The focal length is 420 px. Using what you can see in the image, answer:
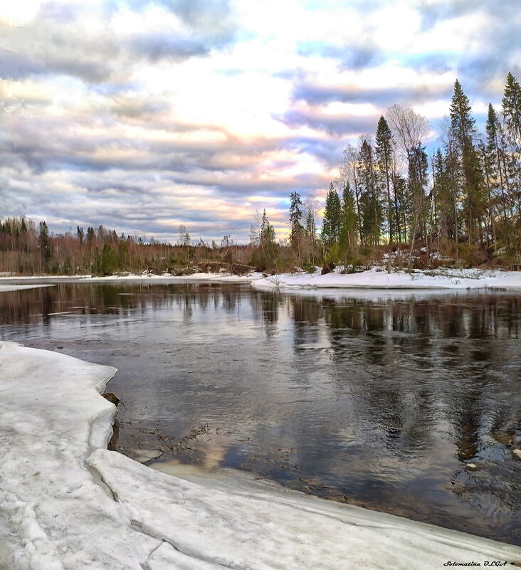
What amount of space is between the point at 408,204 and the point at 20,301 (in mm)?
50196

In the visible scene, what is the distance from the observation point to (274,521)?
4.21 m

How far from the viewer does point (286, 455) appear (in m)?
6.32

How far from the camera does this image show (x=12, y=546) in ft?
11.6

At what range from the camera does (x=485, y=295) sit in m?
31.0

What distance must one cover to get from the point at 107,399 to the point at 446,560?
6.94 m

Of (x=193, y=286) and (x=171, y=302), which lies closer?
(x=171, y=302)

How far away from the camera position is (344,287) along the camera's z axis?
150 feet

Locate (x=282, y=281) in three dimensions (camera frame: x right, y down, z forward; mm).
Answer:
(2953, -469, 55875)

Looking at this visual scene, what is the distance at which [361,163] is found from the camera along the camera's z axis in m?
65.0

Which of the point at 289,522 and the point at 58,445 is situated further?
the point at 58,445

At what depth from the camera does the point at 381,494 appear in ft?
17.0

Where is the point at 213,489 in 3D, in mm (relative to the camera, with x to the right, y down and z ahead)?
(-565, 2448, 5066)

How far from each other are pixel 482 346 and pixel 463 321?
19.1 ft

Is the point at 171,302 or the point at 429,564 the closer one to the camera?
the point at 429,564

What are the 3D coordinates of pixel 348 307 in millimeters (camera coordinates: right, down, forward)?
(5404, 1356, 26078)

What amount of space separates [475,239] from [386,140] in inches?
761

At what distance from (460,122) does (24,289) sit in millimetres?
60732

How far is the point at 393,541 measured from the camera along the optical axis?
388 centimetres

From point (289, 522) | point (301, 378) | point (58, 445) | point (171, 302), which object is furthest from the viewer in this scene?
point (171, 302)

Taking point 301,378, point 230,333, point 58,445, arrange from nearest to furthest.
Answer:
point 58,445 < point 301,378 < point 230,333

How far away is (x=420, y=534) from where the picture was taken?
4.11 metres

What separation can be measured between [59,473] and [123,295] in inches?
1558
